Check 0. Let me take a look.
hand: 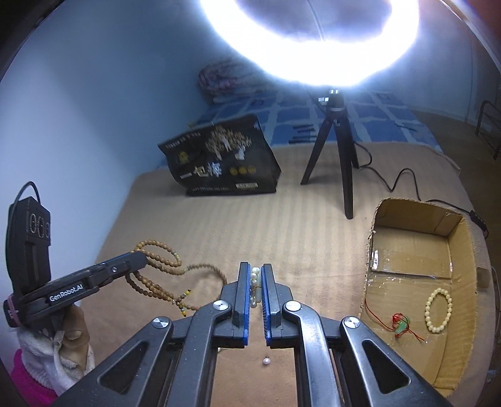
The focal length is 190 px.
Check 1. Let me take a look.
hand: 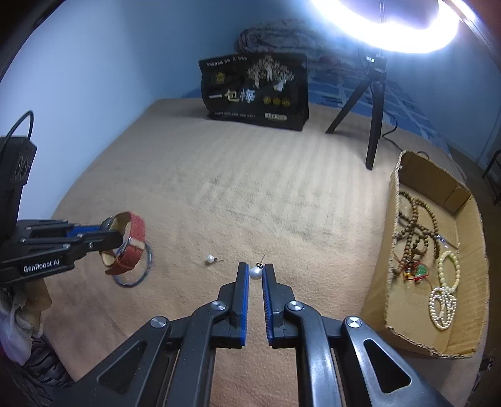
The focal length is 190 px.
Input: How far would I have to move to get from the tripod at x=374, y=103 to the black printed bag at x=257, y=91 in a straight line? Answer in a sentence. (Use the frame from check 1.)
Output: Between the tripod at x=374, y=103 and the black printed bag at x=257, y=91, the distance is 230 mm.
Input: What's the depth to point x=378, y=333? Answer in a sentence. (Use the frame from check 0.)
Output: Relative to the camera, point x=378, y=333 sits at a depth of 172 mm.
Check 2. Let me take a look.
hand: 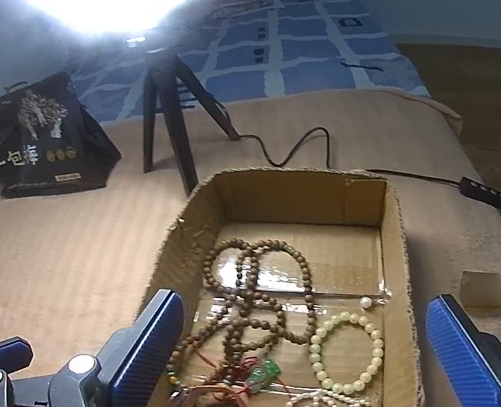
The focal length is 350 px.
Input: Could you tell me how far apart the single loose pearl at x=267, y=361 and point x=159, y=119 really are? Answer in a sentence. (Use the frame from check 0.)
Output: In the real scene, the single loose pearl at x=267, y=361 and point x=159, y=119 are separated by 883 mm, point to point.
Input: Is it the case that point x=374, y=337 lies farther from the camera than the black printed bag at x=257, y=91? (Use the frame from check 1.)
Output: No
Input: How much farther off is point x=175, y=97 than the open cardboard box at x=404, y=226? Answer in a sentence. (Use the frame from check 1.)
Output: From the viewpoint, point x=175, y=97 is farther than the open cardboard box at x=404, y=226 by approximately 413 mm.
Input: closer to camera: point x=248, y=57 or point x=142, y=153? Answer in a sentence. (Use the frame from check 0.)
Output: Of point x=248, y=57 and point x=142, y=153, the lower depth value goes to point x=248, y=57.
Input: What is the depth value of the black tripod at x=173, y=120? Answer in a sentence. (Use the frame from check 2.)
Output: The black tripod at x=173, y=120 appears at a camera distance of 352 mm.
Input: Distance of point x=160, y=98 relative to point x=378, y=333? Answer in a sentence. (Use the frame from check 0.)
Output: The distance from point x=378, y=333 to point x=160, y=98 is 1003 mm.
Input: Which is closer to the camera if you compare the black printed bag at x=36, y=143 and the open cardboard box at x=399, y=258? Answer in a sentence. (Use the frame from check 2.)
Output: Weighing the black printed bag at x=36, y=143 against the open cardboard box at x=399, y=258 for camera distance, the nearer is the open cardboard box.
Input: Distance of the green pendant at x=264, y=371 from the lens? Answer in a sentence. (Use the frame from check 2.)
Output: Measured from the camera, the green pendant at x=264, y=371 is 239 mm away.
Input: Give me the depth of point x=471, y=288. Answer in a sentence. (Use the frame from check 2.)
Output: Point x=471, y=288 lies at roughly 239 mm from the camera.
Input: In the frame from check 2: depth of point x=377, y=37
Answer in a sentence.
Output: Point x=377, y=37 sits 713 mm from the camera.
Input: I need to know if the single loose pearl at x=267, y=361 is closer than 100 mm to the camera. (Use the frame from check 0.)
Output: No
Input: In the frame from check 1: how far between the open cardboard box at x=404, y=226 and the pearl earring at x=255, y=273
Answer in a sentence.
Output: The segment joining the open cardboard box at x=404, y=226 and the pearl earring at x=255, y=273 has a length of 221 mm.
